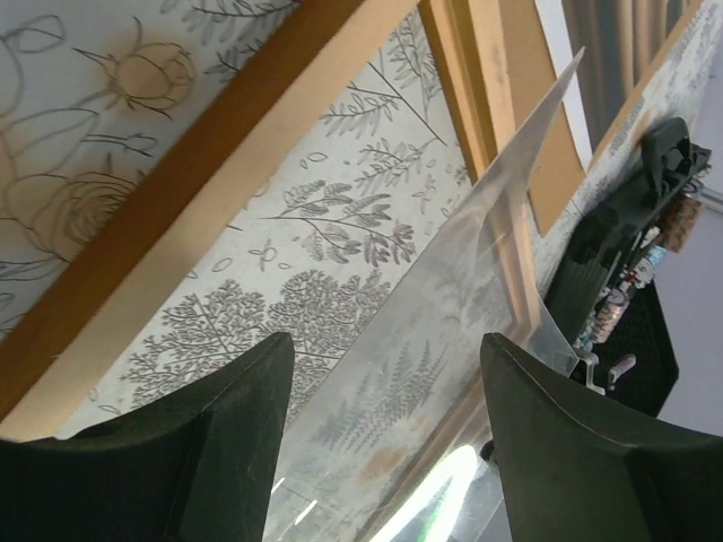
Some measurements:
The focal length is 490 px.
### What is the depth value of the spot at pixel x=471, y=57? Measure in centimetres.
18.3 cm

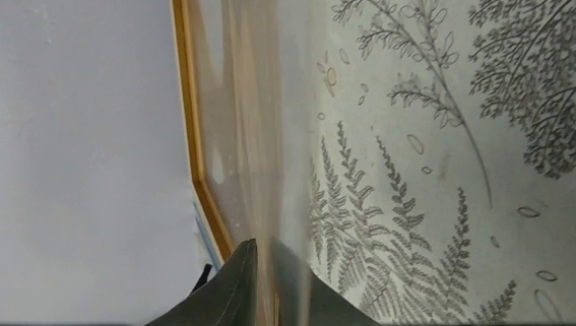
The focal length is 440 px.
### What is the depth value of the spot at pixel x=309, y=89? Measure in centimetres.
20.8 cm

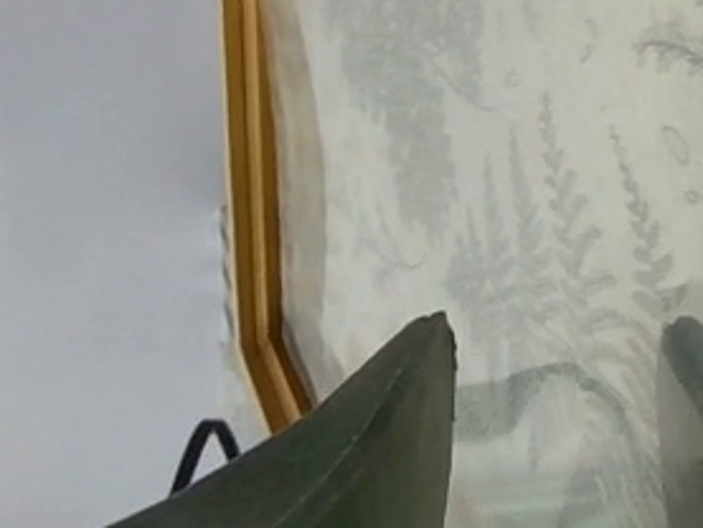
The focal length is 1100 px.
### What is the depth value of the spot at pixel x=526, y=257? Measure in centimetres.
23.8 cm

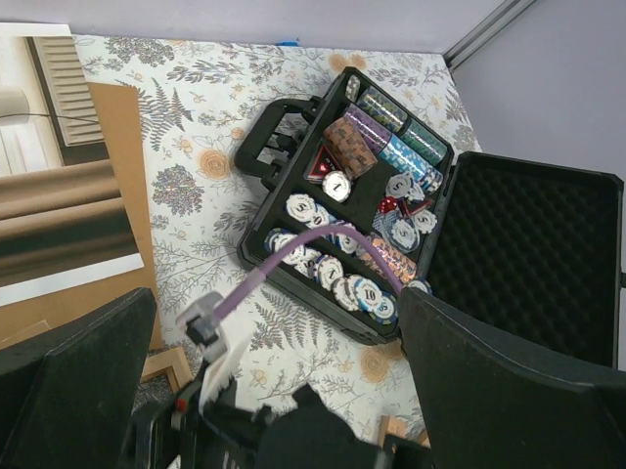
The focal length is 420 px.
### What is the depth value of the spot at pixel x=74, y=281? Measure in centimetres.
38.7 cm

